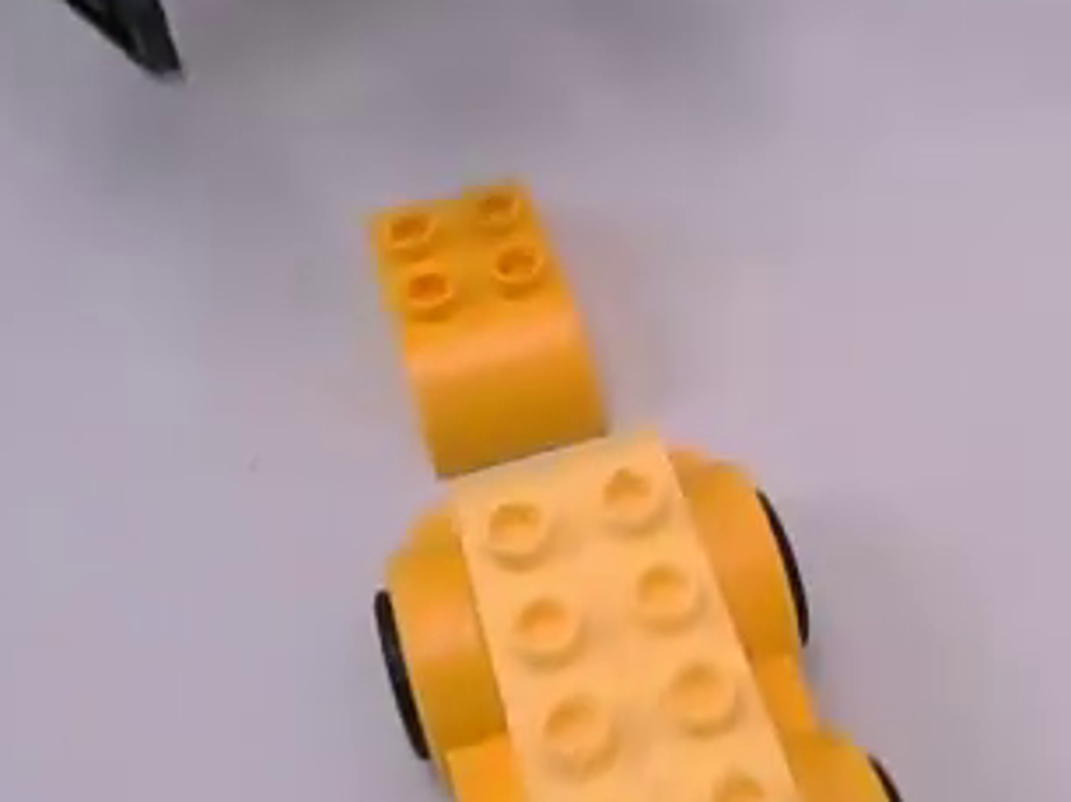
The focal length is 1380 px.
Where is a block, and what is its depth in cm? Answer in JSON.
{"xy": [484, 323], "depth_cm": 23.8}
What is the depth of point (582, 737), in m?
0.168
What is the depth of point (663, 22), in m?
0.323
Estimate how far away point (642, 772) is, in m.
0.166
